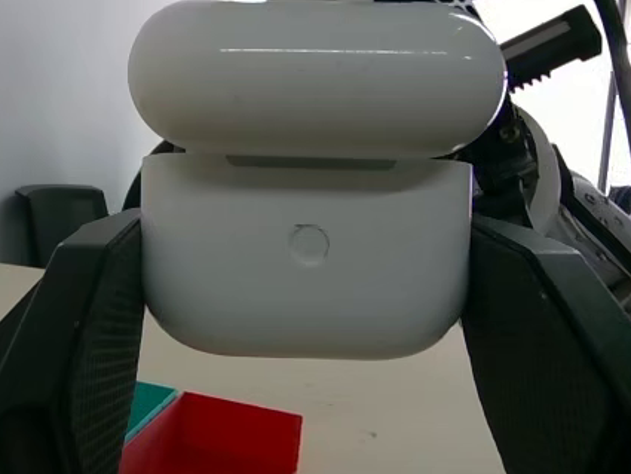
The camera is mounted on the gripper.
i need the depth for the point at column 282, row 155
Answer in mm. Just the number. 82
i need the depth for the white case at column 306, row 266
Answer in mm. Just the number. 86
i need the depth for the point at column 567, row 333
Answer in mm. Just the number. 67
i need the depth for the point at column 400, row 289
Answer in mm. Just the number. 87
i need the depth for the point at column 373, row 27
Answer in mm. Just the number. 73
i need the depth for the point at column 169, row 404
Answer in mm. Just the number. 343
